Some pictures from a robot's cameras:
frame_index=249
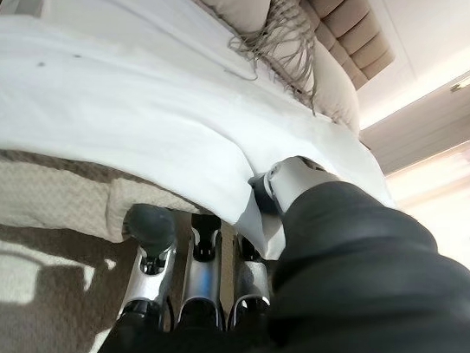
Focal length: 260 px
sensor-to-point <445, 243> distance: 2347 mm
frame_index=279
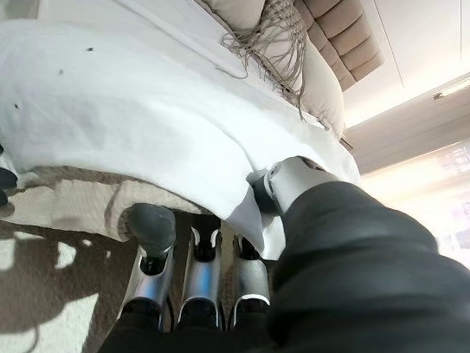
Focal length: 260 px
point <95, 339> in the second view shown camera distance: 260 mm
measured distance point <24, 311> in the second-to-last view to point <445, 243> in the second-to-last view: 2949 mm
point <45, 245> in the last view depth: 262 mm
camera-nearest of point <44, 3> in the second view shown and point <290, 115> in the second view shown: Point <44, 3> in the second view shown
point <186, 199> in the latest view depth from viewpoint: 88 mm
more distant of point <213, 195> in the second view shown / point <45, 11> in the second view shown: Point <45, 11> in the second view shown
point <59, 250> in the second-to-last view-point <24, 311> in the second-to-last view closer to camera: Point <24, 311> in the second-to-last view
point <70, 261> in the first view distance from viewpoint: 229 mm
